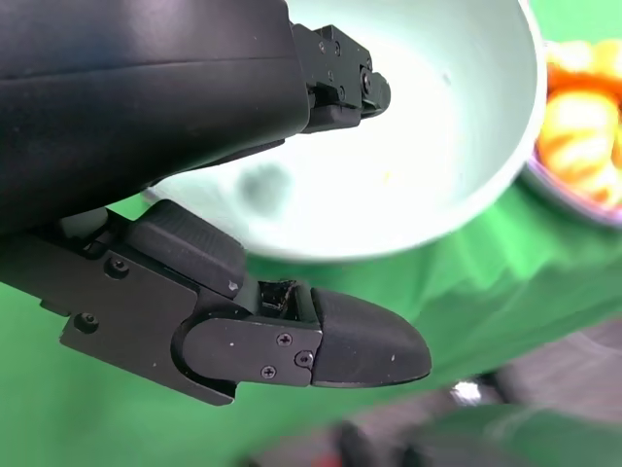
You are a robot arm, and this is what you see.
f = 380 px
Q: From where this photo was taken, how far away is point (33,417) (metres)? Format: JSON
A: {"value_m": 0.156}
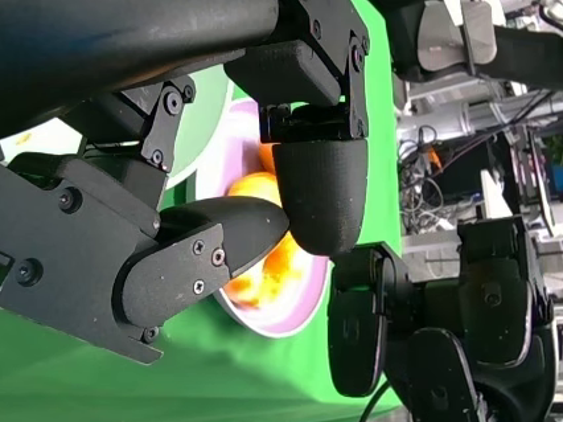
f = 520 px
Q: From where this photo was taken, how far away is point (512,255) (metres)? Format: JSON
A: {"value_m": 0.232}
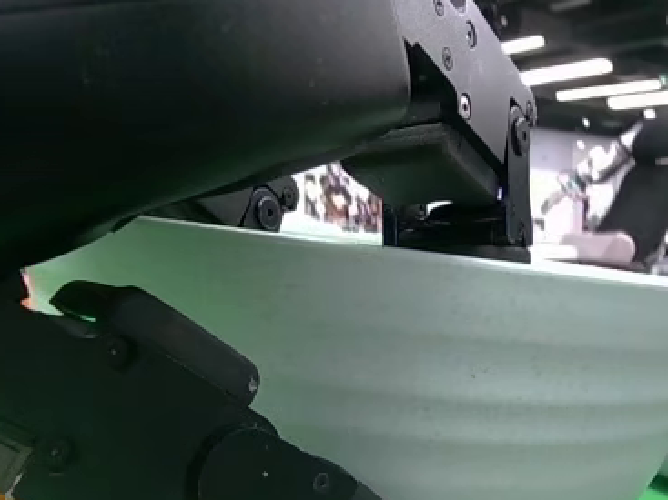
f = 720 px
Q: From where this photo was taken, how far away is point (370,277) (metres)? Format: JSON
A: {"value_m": 0.097}
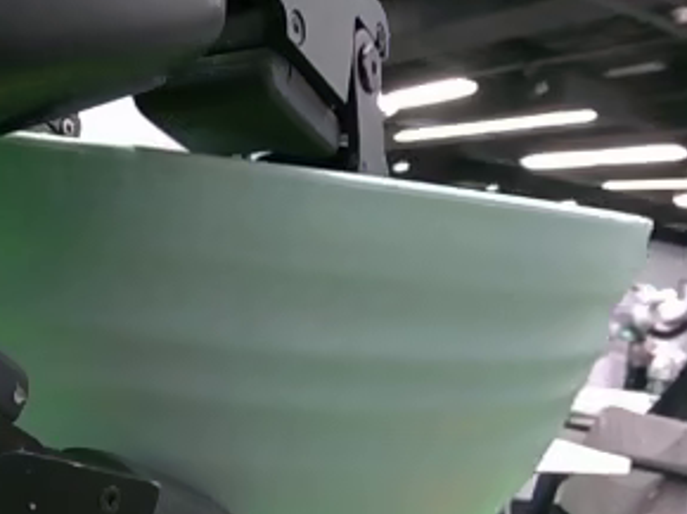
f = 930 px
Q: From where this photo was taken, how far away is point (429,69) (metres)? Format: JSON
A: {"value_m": 6.253}
